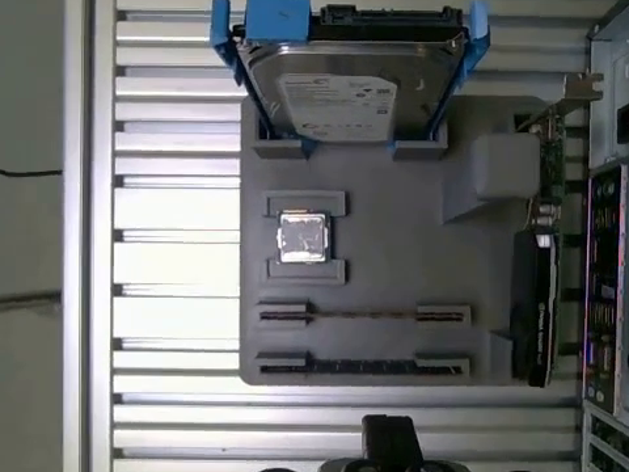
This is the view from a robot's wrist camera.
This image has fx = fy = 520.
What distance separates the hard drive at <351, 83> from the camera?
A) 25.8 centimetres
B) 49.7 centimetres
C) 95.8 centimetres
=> A
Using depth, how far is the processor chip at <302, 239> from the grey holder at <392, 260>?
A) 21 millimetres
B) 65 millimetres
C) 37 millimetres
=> B
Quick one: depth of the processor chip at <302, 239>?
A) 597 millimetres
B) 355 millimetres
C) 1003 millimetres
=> B
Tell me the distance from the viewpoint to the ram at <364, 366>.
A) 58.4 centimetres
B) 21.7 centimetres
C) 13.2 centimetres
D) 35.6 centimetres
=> D
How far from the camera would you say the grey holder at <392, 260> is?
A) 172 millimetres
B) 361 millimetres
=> B
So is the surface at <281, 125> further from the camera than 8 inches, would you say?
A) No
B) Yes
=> B
